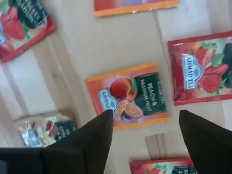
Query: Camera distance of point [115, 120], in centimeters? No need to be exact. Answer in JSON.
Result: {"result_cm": 17}
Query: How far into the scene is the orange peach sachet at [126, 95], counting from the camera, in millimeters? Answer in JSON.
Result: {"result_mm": 162}
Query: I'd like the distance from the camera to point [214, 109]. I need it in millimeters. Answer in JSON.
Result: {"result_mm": 149}
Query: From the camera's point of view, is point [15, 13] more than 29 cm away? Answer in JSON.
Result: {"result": false}
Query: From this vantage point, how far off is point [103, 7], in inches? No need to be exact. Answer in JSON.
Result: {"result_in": 6}
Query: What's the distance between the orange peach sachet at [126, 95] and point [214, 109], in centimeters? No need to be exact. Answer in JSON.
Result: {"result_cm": 9}
